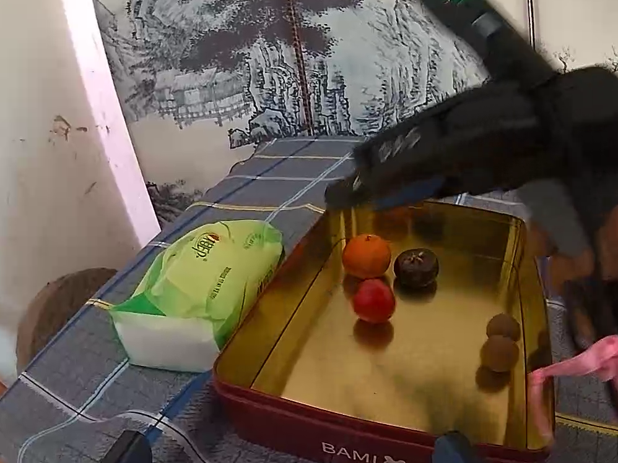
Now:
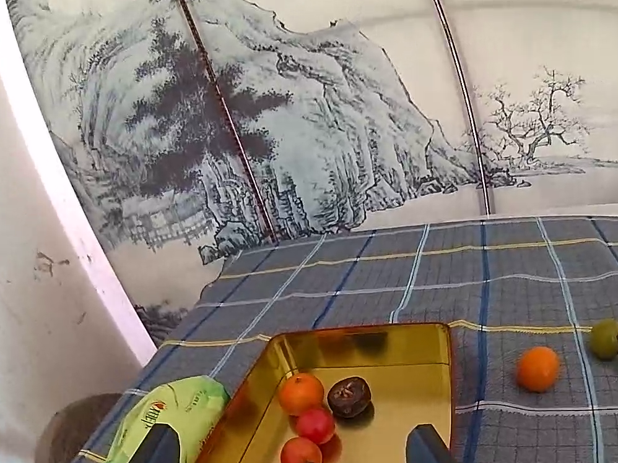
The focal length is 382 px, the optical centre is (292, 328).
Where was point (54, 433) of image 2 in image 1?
[43, 303]
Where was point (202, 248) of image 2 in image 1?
[233, 131]
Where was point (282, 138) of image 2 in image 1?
[342, 38]
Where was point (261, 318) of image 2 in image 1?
[304, 192]
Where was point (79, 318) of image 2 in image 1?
[87, 188]
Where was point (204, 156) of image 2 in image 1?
[257, 39]
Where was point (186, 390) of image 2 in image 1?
[241, 230]
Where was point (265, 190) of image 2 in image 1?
[313, 84]
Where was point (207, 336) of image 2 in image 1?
[244, 202]
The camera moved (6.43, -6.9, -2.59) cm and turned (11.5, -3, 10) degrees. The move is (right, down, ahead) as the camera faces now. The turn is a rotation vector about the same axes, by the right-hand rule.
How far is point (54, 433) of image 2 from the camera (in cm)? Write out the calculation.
Match in image 1: (43, 303)
Lens distortion: too large to triangulate
Depth by eye: about 78.7 cm
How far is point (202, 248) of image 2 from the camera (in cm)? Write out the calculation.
Match in image 1: (233, 131)
Lens distortion: too large to triangulate
Depth by eye: about 92.0 cm
